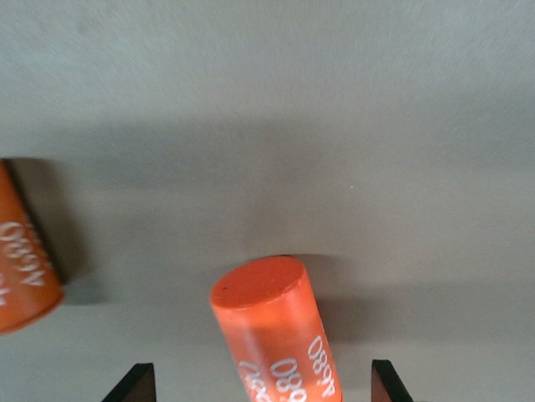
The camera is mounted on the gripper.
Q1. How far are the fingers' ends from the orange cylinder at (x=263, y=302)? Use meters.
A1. About 0.035 m

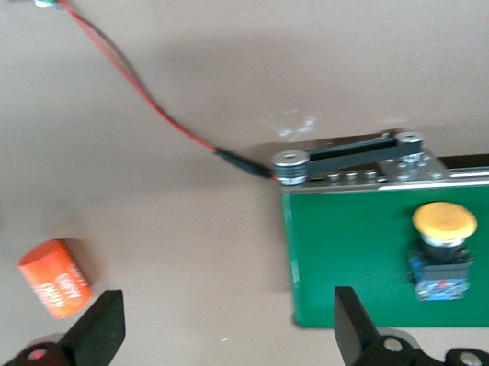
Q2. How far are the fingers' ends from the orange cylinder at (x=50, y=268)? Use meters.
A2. About 0.322 m

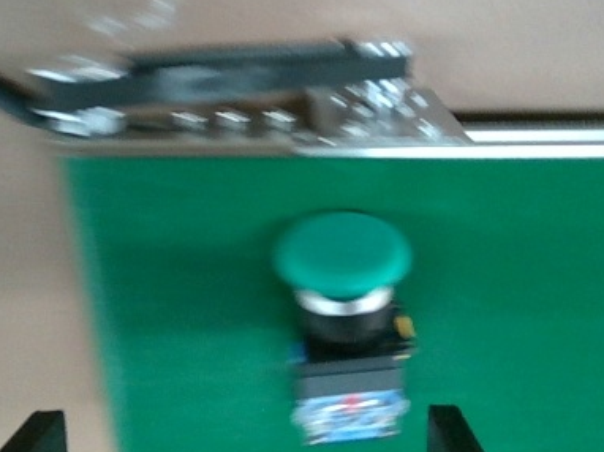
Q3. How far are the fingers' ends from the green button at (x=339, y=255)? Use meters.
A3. About 0.058 m

